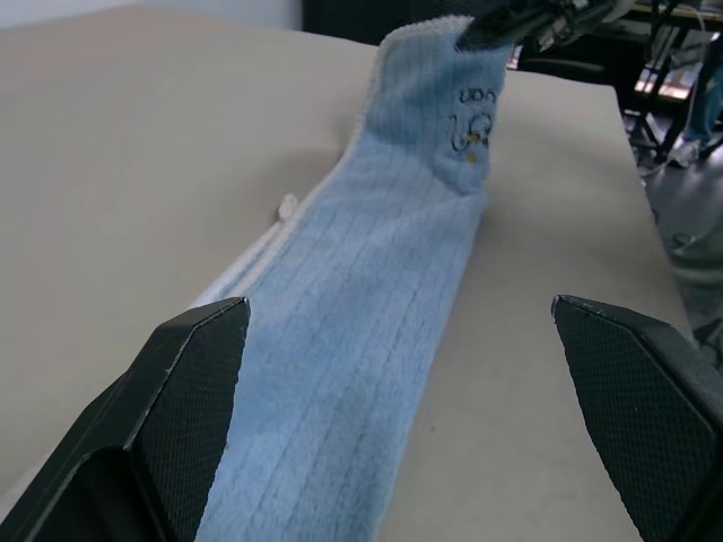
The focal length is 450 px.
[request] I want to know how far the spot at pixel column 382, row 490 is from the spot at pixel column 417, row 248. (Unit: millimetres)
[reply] I'd say 131mm.
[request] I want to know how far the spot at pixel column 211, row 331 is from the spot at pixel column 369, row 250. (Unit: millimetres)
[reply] I'd say 157mm.
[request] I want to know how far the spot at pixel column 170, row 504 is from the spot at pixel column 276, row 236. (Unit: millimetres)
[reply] I'd say 186mm.
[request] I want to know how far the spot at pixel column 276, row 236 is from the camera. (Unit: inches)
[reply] Roughly 9in from the viewpoint.
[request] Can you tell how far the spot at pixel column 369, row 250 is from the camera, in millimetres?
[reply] It's 233mm away.
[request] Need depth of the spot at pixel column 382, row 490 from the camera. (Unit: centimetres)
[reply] Roughly 15cm from the viewpoint.
